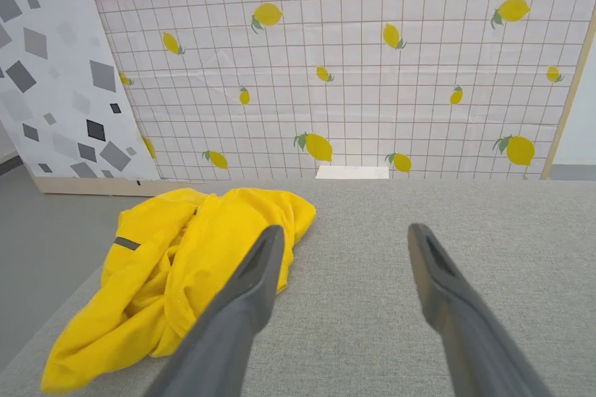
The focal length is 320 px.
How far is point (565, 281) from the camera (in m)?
0.265
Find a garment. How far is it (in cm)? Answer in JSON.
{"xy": [187, 234], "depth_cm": 26.5}
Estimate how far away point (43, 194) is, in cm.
123.4
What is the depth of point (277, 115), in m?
0.915
